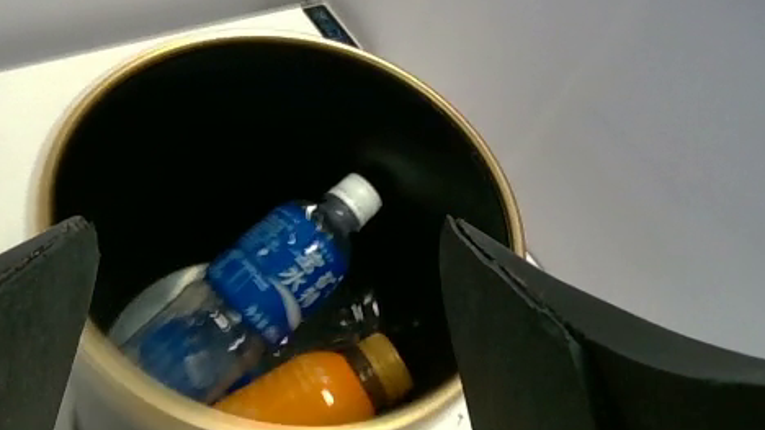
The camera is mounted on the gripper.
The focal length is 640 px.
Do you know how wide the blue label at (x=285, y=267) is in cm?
6.9 centimeters.
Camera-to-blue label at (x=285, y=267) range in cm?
36.6 centimeters.
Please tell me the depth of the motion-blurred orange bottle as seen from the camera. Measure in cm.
39.4 centimeters.
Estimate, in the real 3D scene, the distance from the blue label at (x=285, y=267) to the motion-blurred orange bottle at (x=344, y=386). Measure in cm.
9.1 centimeters.
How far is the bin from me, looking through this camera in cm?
39.0 centimeters.
